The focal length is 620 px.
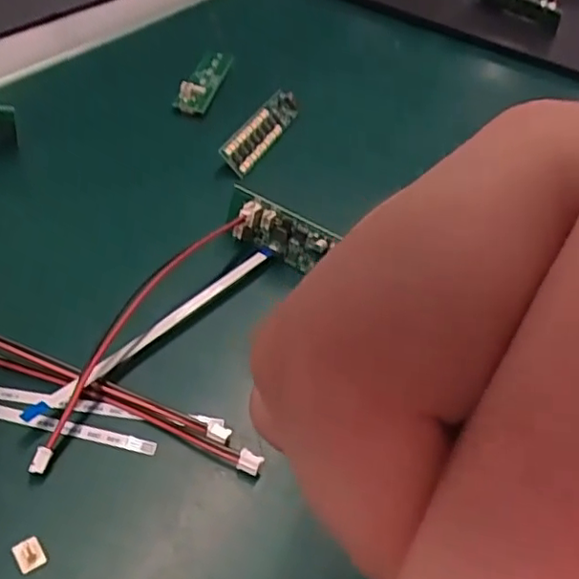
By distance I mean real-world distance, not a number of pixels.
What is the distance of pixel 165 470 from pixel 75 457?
0.027 meters

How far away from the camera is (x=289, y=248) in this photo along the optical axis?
0.257m

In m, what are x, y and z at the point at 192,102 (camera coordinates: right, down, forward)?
(-0.054, -0.103, 0.342)

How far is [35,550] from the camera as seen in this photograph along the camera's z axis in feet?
0.520

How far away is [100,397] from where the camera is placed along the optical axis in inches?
7.65

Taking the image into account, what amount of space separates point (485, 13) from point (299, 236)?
0.437m

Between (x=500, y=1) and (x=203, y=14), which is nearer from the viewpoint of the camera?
(x=203, y=14)

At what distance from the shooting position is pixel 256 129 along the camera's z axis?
1.059ft

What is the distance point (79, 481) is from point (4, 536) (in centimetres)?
2.3

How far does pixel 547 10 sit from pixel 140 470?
1.808 feet

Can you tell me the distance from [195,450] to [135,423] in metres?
0.021

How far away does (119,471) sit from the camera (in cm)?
18.0

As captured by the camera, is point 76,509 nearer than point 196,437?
Yes

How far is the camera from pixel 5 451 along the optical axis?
0.178 metres

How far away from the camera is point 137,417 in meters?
0.194

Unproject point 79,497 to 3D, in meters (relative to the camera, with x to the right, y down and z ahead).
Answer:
(-0.058, 0.058, 0.172)

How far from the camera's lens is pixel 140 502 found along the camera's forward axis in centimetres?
17.3

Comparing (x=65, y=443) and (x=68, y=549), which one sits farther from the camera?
(x=65, y=443)

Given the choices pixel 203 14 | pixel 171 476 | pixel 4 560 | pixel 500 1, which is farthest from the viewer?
pixel 500 1

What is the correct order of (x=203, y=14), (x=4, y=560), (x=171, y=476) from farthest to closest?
(x=203, y=14), (x=171, y=476), (x=4, y=560)

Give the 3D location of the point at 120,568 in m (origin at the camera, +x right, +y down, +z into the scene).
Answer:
(-0.043, 0.072, 0.159)

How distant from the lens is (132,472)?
18.0cm

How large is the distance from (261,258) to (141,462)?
9.9 centimetres
